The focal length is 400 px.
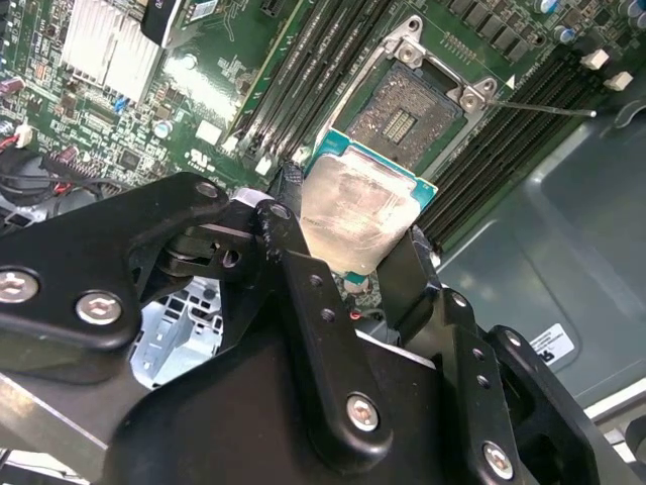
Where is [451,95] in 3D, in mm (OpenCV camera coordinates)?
(75, -83, 229)

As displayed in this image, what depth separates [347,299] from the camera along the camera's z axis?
1.054 feet

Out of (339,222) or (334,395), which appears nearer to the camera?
(334,395)

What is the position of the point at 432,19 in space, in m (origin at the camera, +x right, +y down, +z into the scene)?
(0.059, -0.116, 0.209)

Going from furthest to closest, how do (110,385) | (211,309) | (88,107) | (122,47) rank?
(211,309) → (88,107) → (122,47) → (110,385)

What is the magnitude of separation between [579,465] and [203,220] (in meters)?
0.10

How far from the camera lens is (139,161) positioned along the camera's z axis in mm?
259

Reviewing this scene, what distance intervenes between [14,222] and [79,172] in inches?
2.06

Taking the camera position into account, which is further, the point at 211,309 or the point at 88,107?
the point at 211,309

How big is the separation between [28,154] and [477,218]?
0.30 meters

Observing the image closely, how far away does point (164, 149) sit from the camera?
10.00 inches

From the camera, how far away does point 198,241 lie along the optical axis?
10.0cm

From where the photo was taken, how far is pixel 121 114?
0.24 meters

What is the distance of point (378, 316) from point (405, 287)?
20.1 cm

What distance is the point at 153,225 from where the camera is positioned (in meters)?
0.08

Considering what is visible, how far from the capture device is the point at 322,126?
0.24m

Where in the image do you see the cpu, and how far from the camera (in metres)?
[355, 207], 0.141 metres

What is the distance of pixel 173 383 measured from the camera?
0.06 meters
